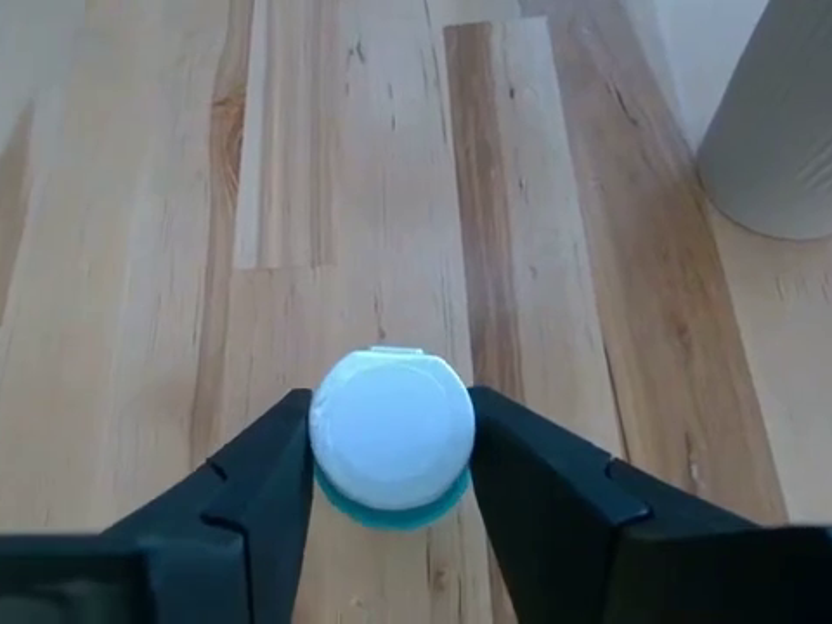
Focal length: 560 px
[request] To move the tall white cylinder near (794, 148) to the centre of the picture, should it be slid left or right?
[reply] left
[request] Suppose the white cap near (390, 418) got nudged directly toward the tall white cylinder near (794, 148). Would it move to the left or right in the image?
[reply] right
[request] Would the white cap near (390, 418) lead if the tall white cylinder near (794, 148) and the white cap near (390, 418) got reeled in toward the camera together?
[reply] yes
[request] If you rotated this photo by 180 degrees, would the tall white cylinder near (794, 148) be the lower of the two, compared with the white cap near (390, 418)?
[reply] yes
